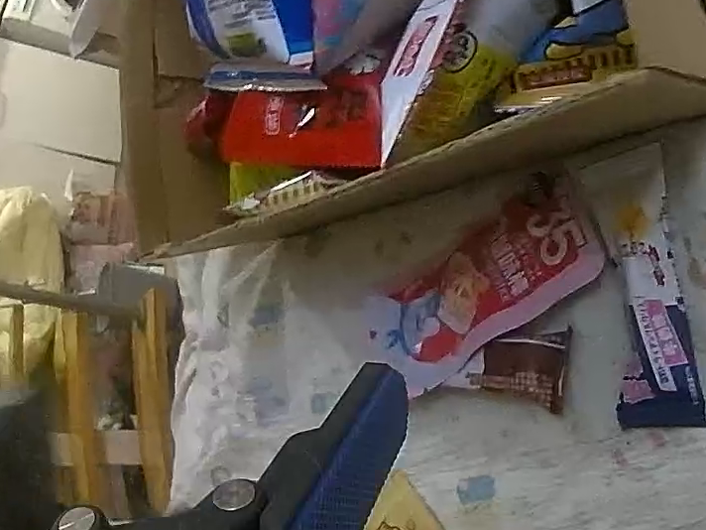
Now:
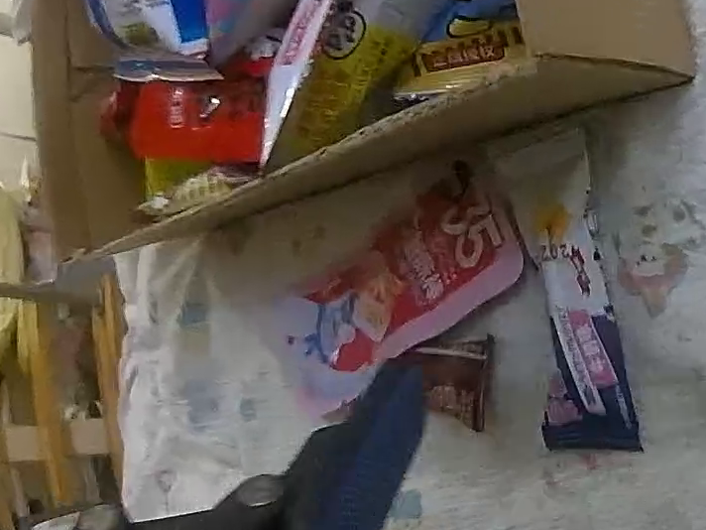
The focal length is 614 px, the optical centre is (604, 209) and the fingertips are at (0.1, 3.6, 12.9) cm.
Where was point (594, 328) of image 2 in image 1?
[668, 316]
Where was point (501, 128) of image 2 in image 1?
[588, 140]
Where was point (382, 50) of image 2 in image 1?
[489, 67]
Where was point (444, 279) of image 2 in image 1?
[529, 276]
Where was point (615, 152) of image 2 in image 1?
[687, 164]
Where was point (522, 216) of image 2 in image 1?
[603, 219]
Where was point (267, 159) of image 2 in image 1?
[382, 159]
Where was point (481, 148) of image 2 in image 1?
[561, 161]
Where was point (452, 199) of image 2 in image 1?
[536, 206]
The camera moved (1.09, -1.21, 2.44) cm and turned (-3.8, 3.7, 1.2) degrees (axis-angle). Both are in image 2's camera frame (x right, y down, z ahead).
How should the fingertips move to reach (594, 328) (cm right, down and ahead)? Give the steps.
Same point in image 1: (668, 316)
Lens distortion: small
Corrected for the turn = (668, 316) rotated by (3.8, -3.7, -1.2) degrees = (629, 273)
Parallax in y = 273 - 328 = -55 px
Pixels from centre = 273 - 209 = 64 px
Depth = (focal length * move down - pixels from centre * move ahead) / parallax = (614 * (-1.21) - 64 * 2.44) / (-55) = (-742.94 - 156.16) / (-55) = -899.1 / (-55) = 16.3 cm
Right of the camera = (x - centre x) * depth / focal length = (594 - 604) * 16.3 / 614 = -0.3 cm
Down from the camera = (y - centre y) * depth / focal length = (328 - 209) * 16.3 / 614 = 3.2 cm
From the fingertips = (right, down, depth) - fingertips = (-0.3, 3.2, 16.3) - (0.1, 3.6, 12.9) = (-0.4, -0.4, 3.4) cm
Between the fingers? no
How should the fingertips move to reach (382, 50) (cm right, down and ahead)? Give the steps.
Same point in image 1: (489, 67)
Lens distortion: too large to triangulate
Estimated depth ≈ 14.6 cm
Right of the camera ≈ -5.7 cm
Down from the camera ≈ -4.1 cm
From the fingertips = (right, down, depth) - fingertips = (-5.7, -4.1, 14.6) - (0.1, 3.6, 12.9) = (-5.8, -7.7, 1.7) cm
Between the fingers? no
